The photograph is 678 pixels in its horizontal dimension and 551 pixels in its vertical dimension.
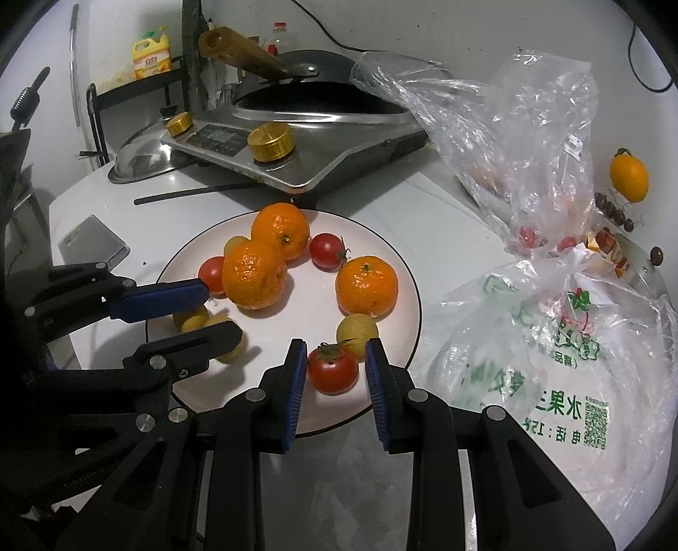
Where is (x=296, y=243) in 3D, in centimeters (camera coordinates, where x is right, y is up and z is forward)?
(-2.8, 2.5, 18.7)

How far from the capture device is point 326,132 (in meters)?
0.24

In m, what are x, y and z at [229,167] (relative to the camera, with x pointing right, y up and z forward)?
(-0.101, 0.105, 0.220)

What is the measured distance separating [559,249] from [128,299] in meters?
0.41

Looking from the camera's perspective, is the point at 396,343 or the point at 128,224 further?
the point at 128,224

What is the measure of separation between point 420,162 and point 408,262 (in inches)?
10.61

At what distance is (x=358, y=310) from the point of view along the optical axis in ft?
0.52

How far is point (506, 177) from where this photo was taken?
248mm

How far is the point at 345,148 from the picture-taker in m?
0.20

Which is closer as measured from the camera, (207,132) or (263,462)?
(263,462)

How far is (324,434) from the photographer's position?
12.3cm

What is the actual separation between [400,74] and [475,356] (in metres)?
0.41

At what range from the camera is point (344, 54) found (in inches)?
18.41

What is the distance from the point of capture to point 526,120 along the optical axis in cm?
18.4

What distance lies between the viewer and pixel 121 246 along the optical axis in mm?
207

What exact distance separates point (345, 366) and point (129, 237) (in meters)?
0.28

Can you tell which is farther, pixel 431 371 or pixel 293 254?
pixel 293 254

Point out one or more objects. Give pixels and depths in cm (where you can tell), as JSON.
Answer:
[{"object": "induction cooker", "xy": [297, 140]}, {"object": "tomato", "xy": [333, 370], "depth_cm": 12.1}, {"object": "printed plastic bag", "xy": [551, 339], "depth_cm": 17.0}]
